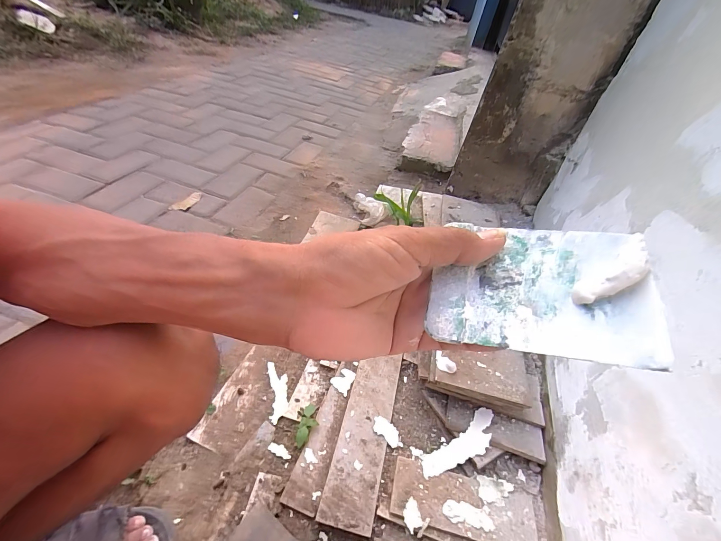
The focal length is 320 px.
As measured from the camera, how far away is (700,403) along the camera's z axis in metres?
0.298

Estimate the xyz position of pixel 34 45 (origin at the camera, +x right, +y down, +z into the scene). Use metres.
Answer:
(-1.720, -1.189, 1.706)

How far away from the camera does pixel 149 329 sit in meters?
0.217

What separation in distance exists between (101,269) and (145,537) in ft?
1.371

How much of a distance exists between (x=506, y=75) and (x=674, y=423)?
0.782 metres

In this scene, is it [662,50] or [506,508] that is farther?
[662,50]

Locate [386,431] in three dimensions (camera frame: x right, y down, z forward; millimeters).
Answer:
(41, 251, 504)

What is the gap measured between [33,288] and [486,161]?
0.997 meters

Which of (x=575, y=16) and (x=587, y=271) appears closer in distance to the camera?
(x=587, y=271)

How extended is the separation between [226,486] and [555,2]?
1.077 metres

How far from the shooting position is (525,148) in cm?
87.7

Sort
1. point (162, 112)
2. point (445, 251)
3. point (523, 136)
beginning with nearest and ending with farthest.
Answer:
point (445, 251) → point (523, 136) → point (162, 112)

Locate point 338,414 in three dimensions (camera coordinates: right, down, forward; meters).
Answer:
(-0.036, 0.236, 0.530)

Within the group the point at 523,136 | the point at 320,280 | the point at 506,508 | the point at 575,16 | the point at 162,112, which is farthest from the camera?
the point at 162,112

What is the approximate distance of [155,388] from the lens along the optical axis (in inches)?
8.17

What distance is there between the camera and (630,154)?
715 mm

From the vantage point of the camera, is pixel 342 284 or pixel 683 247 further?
pixel 683 247

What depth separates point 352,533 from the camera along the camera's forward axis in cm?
42.3

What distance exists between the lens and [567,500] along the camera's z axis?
42.4 cm

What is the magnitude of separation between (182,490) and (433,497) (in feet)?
1.180

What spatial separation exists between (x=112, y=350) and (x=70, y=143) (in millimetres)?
1341

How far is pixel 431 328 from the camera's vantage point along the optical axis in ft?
0.546

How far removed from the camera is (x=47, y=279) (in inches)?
7.74
